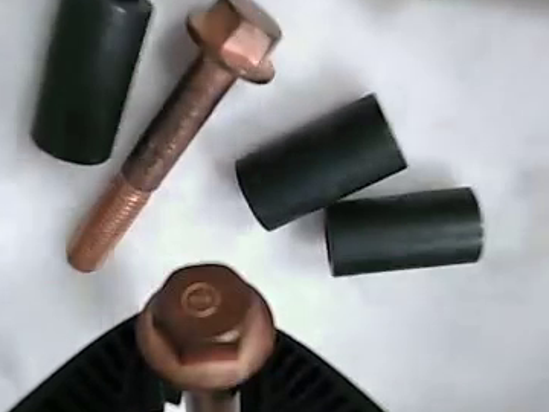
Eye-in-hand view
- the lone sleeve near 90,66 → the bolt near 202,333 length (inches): 2.3
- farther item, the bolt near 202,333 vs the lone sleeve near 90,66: lone sleeve
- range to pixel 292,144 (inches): 5.8
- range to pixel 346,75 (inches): 6.3
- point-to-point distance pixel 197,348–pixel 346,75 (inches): 3.1
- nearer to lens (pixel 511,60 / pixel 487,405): pixel 511,60
